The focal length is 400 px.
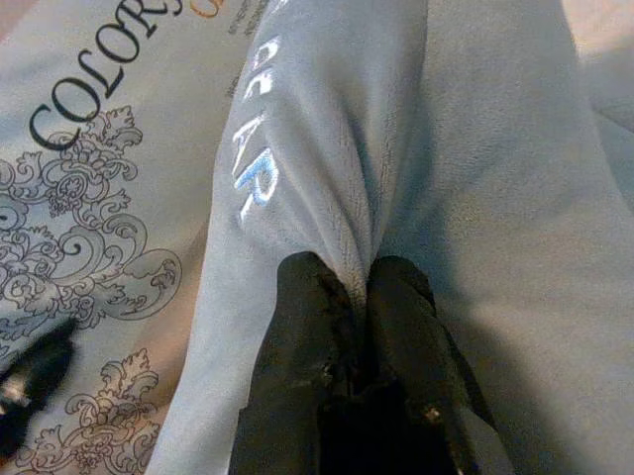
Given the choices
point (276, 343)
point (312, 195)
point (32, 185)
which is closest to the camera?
point (276, 343)

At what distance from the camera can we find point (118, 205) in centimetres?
51.8

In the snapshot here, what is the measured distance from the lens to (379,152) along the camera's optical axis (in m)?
0.096

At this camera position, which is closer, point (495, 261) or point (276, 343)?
point (276, 343)

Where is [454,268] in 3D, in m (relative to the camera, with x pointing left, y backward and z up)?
(-0.035, -0.101, -0.009)

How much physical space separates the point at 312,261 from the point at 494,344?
4.5 cm

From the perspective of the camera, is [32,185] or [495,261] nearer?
[495,261]

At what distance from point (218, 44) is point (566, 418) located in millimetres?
627

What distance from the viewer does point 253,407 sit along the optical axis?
0.202ft

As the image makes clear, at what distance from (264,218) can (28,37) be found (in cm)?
57.3

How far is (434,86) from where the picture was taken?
109 millimetres

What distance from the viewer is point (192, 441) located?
0.306 feet

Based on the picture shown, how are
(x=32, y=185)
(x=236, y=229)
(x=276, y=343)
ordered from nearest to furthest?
(x=276, y=343) < (x=236, y=229) < (x=32, y=185)

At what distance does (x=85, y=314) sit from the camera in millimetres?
493

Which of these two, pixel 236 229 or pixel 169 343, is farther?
pixel 169 343

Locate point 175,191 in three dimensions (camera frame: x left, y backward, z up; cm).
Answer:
(18.9, -54.6, 5.9)

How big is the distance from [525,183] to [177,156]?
0.518 metres

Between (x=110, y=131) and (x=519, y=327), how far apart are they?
1.821ft

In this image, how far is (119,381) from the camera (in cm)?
50.2

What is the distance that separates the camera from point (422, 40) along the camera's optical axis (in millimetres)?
112

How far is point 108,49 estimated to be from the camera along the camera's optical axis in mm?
533

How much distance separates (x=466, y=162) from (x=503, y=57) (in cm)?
3.5

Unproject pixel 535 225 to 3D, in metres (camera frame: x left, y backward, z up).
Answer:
(-0.055, -0.099, 0.002)
